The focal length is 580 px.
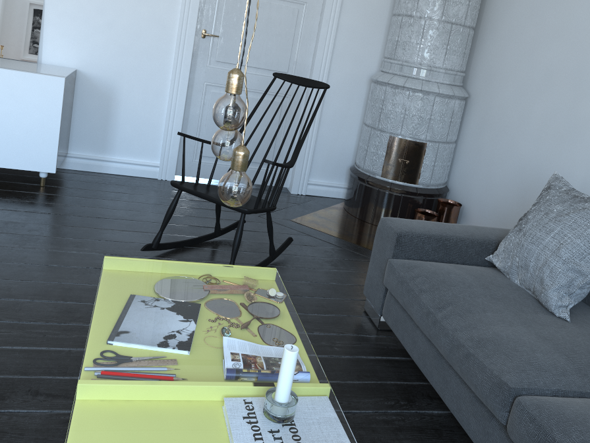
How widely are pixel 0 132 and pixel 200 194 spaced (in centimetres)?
154

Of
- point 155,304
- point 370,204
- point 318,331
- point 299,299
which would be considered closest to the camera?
point 318,331

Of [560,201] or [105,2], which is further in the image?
[105,2]

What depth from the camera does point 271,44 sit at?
4299 mm

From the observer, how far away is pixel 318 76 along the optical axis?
4.38 metres

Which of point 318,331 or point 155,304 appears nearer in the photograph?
point 318,331

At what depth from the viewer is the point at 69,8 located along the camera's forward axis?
3859mm

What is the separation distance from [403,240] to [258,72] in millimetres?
2284

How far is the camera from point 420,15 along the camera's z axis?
3.86 meters

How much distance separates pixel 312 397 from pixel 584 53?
915 cm

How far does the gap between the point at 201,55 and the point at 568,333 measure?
10.3 feet

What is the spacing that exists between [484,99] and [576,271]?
206 cm

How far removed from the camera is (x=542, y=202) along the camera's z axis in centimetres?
249

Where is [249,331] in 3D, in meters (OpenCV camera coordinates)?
(-0.82, 1.97, 10.88)

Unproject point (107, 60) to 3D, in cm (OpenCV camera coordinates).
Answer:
(-133, -114, 403)

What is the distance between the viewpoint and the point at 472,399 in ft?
6.39

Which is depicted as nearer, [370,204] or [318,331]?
[318,331]

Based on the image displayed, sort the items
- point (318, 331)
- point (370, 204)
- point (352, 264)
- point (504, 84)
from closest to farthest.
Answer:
1. point (318, 331)
2. point (352, 264)
3. point (504, 84)
4. point (370, 204)

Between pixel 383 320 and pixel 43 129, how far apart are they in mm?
2354

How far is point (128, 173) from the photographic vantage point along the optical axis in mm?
4323

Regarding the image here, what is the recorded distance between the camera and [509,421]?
1724 mm

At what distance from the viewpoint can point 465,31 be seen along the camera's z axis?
3.91 metres

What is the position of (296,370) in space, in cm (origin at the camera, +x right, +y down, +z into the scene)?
(3, 272, 1116)
